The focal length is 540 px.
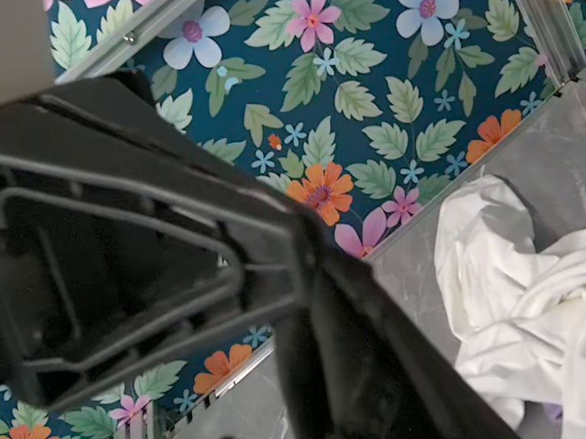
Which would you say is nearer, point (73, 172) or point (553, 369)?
point (73, 172)

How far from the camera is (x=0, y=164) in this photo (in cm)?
10.8

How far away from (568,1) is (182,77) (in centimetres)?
49.2

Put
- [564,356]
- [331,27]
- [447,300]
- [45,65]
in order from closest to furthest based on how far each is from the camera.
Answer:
1. [45,65]
2. [564,356]
3. [447,300]
4. [331,27]

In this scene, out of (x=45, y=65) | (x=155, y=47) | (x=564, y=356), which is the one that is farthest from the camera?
(x=155, y=47)

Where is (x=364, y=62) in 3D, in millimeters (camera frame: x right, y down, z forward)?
(93, -192, 681)

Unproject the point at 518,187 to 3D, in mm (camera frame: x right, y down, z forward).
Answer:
(261, -37, 632)

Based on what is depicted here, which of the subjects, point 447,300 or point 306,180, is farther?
point 306,180

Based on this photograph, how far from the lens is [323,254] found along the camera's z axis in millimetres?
99

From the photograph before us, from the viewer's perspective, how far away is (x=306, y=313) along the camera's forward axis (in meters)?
0.10

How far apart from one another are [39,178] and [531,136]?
668mm

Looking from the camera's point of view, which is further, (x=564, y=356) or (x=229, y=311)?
(x=564, y=356)

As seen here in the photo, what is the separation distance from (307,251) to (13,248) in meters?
0.07

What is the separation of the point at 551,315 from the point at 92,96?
424 mm

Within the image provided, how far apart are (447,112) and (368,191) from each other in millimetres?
149

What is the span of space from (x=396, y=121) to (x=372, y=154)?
0.173 ft

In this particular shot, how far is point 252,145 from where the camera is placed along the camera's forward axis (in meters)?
0.69

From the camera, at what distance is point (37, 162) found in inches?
4.19

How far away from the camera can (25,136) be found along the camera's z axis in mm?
112

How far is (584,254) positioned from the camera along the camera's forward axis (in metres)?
0.44

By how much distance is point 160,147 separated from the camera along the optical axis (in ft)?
0.37

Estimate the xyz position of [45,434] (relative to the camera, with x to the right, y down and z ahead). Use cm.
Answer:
(-34.1, 27.4, 76.5)

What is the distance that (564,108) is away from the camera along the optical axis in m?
0.67
